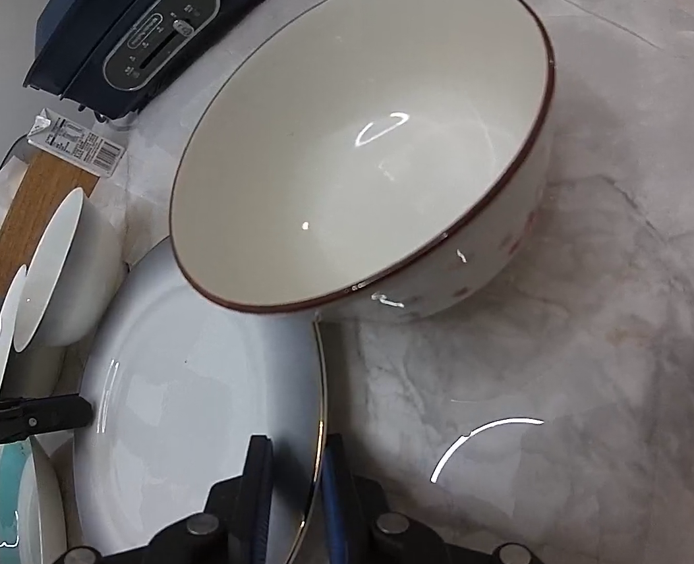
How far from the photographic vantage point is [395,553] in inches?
2.53

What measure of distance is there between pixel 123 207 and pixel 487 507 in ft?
1.186

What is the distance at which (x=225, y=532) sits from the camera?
0.067 metres

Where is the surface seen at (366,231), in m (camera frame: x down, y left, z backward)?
(-0.017, -0.007, -0.133)

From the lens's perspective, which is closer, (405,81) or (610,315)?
(610,315)

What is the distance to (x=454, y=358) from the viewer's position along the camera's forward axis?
0.109 metres

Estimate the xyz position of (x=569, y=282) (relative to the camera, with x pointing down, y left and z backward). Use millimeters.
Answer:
(-2, -61, -99)

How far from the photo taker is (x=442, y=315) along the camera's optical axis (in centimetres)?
11.6

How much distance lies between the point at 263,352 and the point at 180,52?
14.10 inches

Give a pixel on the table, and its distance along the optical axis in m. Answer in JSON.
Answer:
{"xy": [621, 350], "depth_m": 0.084}

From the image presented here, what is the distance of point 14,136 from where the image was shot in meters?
0.845

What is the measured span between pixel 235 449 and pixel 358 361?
0.187ft

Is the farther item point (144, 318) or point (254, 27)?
point (254, 27)

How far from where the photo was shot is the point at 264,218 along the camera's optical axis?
13.7 centimetres

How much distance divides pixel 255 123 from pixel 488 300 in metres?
0.101

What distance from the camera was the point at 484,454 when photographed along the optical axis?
0.092 metres

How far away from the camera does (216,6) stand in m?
0.302
